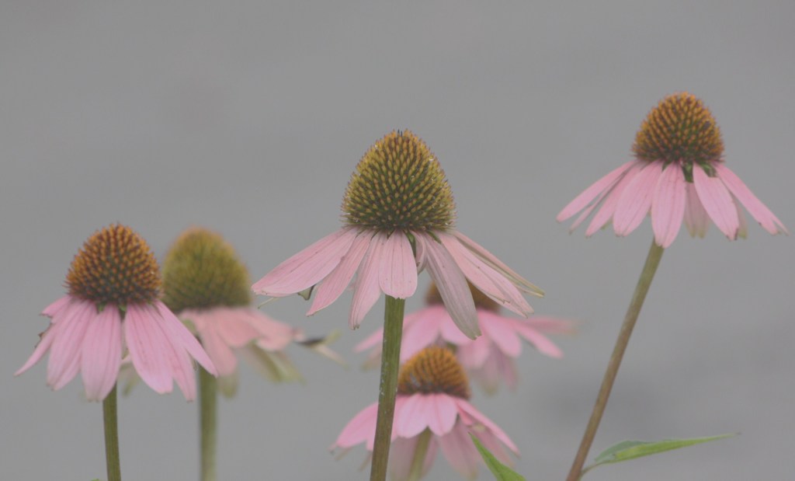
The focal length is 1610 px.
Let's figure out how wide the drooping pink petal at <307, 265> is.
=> 10mm
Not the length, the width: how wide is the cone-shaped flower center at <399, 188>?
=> 31mm
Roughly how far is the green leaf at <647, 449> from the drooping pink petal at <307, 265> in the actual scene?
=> 107mm
